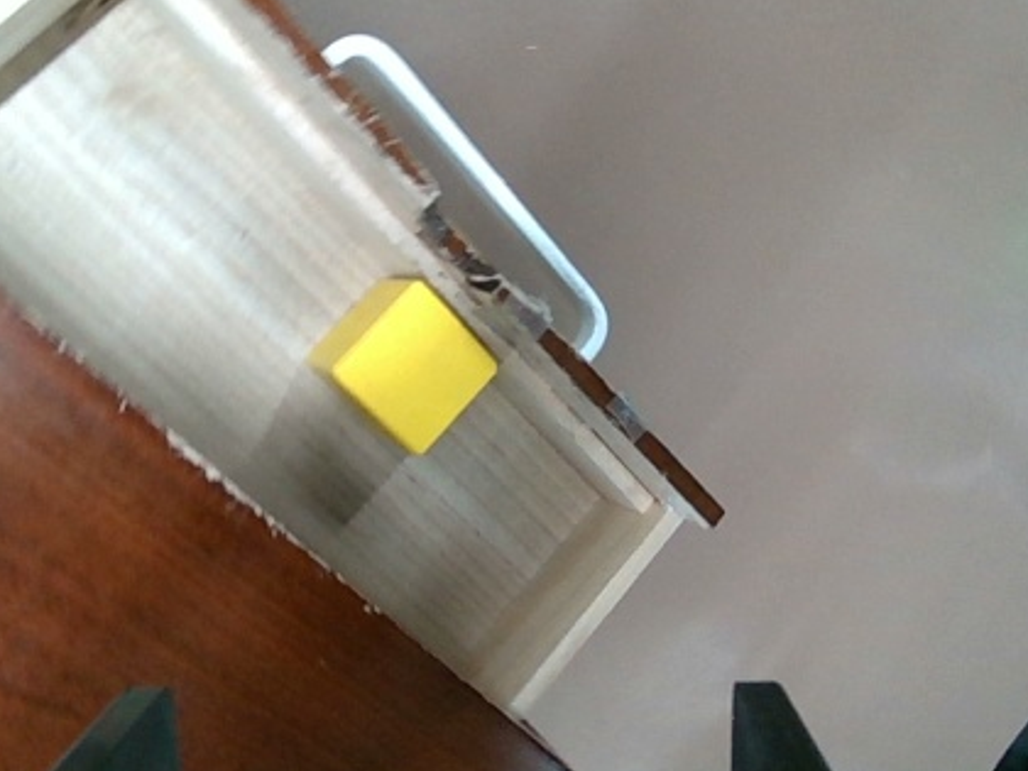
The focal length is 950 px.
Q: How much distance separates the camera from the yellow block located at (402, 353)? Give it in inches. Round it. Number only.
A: 14
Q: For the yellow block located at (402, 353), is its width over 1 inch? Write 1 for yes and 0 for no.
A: 1
